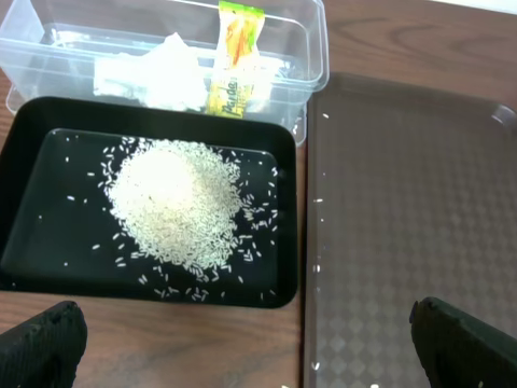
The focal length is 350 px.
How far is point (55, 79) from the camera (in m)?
0.33
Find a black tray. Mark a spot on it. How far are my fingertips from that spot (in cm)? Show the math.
Where the fingertips would meet: at (242, 318), depth ≈ 9.5 cm
Black tray: at (36, 231), depth ≈ 32.3 cm
Forward = object depth - fingertip depth = 32.3 - 9.5 = 22.8 cm
Right of the fingertips ≈ -19.5 cm
Down from the fingertips ≈ 0.0 cm
Straight-line distance = sqrt(forward^2 + right^2 + down^2) = sqrt(22.8^2 + (-19.5)^2 + 0.0^2) = 30.0 cm
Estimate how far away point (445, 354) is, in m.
0.08
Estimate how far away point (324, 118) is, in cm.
42.8
